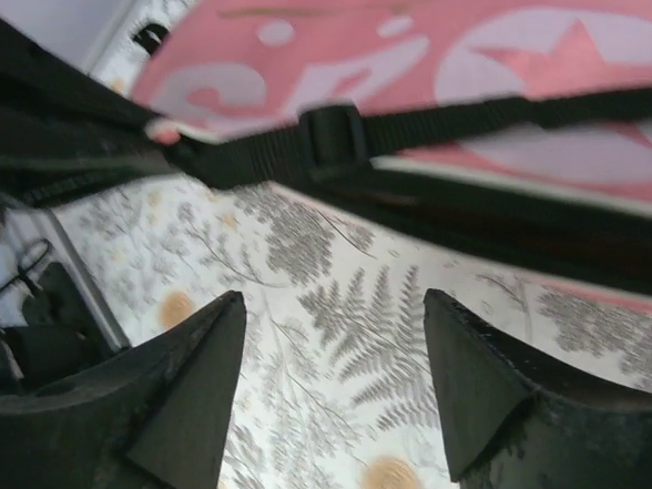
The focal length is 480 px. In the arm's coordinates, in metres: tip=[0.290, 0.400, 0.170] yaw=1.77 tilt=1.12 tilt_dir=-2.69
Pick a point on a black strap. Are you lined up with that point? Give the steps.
Black strap: pixel (319, 149)
Going straight down, the gripper lands at: (461, 314)
Offset right in the image ≈ -0.009 m
Offset up in the image ≈ 0.054 m
Image right, in the arm's axes = (cos(yaw), sin(yaw)) = (cos(1.77), sin(1.77)) = (-0.198, 0.980)
Image up, in the arm's axes = (-sin(yaw), cos(yaw)) = (-0.980, -0.198)
Move = offset right * image right + offset up * image up = -0.009 * (-0.198, 0.980) + 0.054 * (-0.980, -0.198) = (-0.051, -0.020) m
New position = tip + move = (0.290, 0.400) + (-0.051, -0.020) = (0.239, 0.380) m
Length of the move = sqrt((-0.051)^2 + (-0.020)^2) = 0.055 m
Lined up (within 0.02 m)? 0.055 >= 0.02, so no
